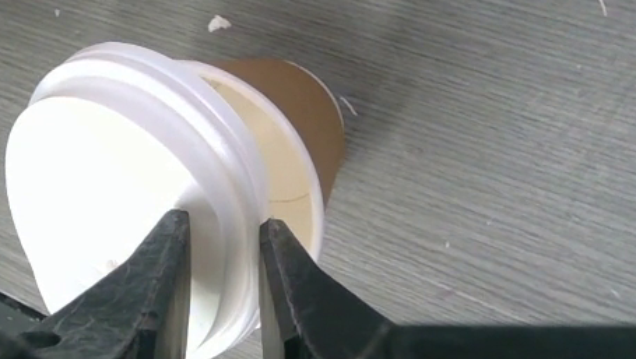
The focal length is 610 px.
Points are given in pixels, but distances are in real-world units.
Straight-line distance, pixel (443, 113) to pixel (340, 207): 59 millimetres.
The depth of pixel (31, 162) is 157 millimetres.
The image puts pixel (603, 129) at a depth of 231 millimetres.
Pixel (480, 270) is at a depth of 260 millimetres.
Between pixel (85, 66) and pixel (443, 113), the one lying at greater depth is pixel (443, 113).
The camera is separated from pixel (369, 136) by 252 millimetres.
